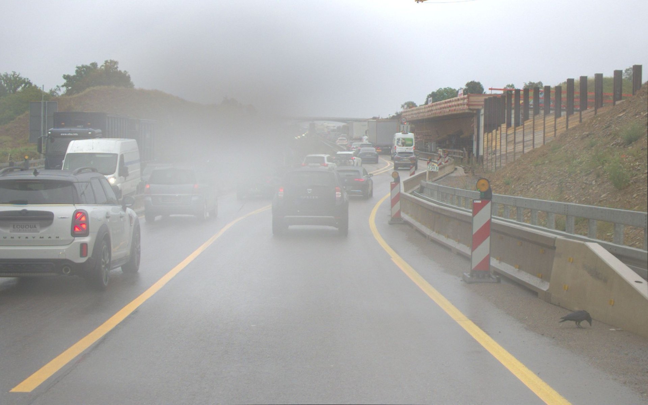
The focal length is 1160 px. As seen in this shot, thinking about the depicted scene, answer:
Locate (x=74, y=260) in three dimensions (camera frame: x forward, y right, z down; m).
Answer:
(13.93, -2.98, 0.74)

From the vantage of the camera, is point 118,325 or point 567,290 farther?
point 567,290

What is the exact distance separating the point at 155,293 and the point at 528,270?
5302mm

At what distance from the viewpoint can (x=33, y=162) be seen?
1407cm

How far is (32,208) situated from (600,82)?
7.98 meters

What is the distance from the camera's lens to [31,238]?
13.9 metres

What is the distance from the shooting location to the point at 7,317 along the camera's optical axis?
13.9 meters

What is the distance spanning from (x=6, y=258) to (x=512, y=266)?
7.05 meters

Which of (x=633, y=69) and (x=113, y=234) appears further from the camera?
(x=633, y=69)

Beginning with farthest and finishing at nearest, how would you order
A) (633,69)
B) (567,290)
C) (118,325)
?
(633,69) → (567,290) → (118,325)

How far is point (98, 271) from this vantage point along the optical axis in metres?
14.2

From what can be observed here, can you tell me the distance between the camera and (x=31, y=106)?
46.1ft

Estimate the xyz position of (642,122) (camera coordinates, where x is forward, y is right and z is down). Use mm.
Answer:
(35114, 9723, -2287)

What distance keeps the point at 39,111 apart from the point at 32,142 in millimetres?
391

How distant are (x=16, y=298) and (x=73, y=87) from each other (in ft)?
8.58

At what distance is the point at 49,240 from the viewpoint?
13.9 m

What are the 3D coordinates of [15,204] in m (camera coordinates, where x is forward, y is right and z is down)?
(13.90, -3.69, 0.07)

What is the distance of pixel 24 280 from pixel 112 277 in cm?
104

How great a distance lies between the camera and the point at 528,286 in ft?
54.0

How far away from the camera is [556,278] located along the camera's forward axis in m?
14.9

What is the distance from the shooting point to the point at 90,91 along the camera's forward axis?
13980 millimetres

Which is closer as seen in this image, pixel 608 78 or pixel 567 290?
pixel 567 290

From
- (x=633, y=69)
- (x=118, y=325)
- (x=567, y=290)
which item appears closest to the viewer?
(x=118, y=325)
